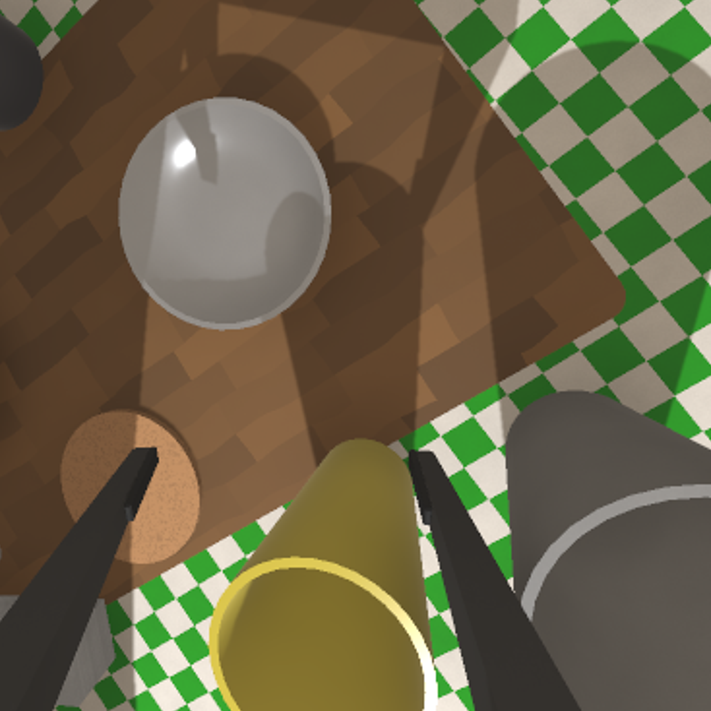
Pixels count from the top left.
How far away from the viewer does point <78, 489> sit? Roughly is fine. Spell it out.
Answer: twenty-eight centimetres
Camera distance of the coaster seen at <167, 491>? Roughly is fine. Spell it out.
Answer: twenty-seven centimetres
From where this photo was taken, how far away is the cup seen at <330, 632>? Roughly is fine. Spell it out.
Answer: twenty centimetres
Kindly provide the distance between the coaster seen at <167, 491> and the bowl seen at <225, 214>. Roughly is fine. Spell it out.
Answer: fifteen centimetres
